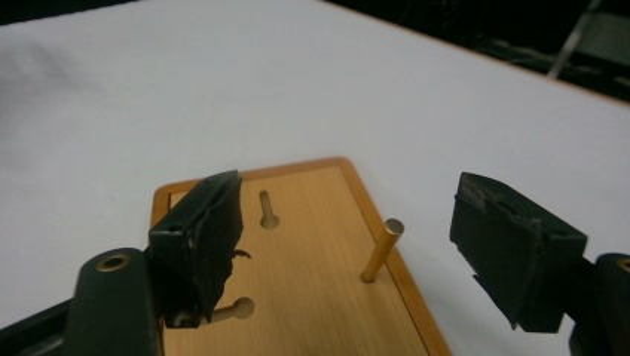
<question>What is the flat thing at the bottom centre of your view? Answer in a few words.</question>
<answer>A wooden board with a raised rim</answer>
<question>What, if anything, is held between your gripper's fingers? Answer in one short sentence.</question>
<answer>Nothing is held between the gripper's fingers.</answer>
<question>Is point (x=511, y=79) further away from the camera than point (x=563, y=229)?</question>
<answer>Yes.</answer>
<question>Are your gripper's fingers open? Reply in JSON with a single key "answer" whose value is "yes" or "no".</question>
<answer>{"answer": "yes"}</answer>
